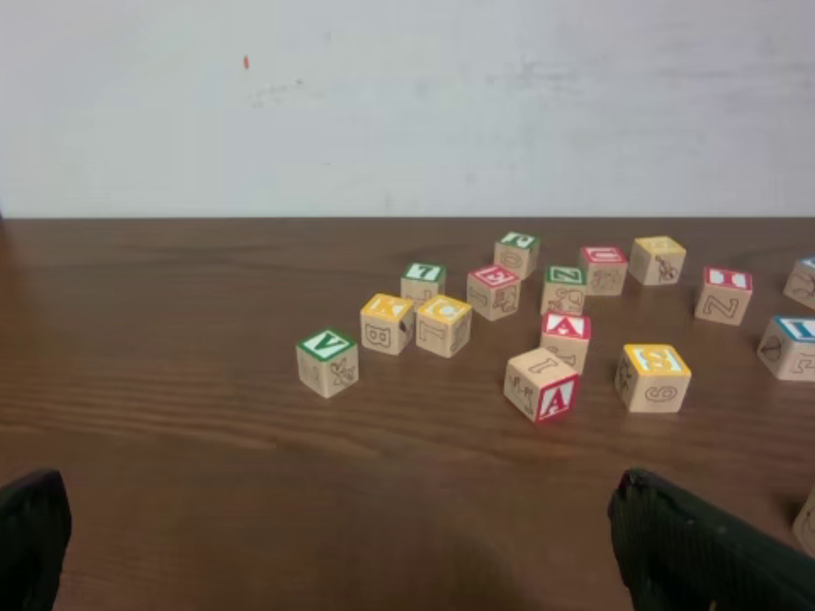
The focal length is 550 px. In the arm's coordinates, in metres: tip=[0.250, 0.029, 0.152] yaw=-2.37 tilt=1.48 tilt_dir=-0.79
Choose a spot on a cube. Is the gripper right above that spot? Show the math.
Cube: pixel (540, 379)
Spot straight below the gripper: below the image
Error right in the image ≈ 0.113 m
Error up in the image ≈ 0.190 m
Image right, in the arm's axes = (cos(yaw), sin(yaw)) = (cos(-2.37), sin(-2.37)) = (-0.717, -0.697)
Image up, in the arm's axes = (-sin(yaw), cos(yaw)) = (0.697, -0.717)
Move = error right · image right + error up · image up = 0.113 · (-0.717, -0.697) + 0.190 · (0.697, -0.717) = (0.051, -0.215) m
New position = tip + move = (0.250, 0.029) + (0.051, -0.215) = (0.301, -0.186) m
Distance to move = √(0.051² + (-0.215)²) = 0.221 m
Lined up (within 0.02 m)? 0.221 ≥ 0.02, so no
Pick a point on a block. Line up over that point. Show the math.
Block: pixel (800, 348)
Spot straight below the gripper: below the image
Error right in the image ≈ 0.282 m
Error up in the image ≈ 0.213 m
Image right, in the arm's axes = (cos(yaw), sin(yaw)) = (cos(-2.37), sin(-2.37)) = (-0.717, -0.697)
Image up, in the arm's axes = (-sin(yaw), cos(yaw)) = (0.697, -0.717)
Move = error right · image right + error up · image up = 0.282 · (-0.717, -0.697) + 0.213 · (0.697, -0.717) = (-0.054, -0.349) m
New position = tip + move = (0.250, 0.029) + (-0.054, -0.349) = (0.196, -0.320) m
Distance to move = √((-0.054)² + (-0.349)²) = 0.353 m
Lined up before the move (within 0.02 m)? 0.353 ≥ 0.02, so no
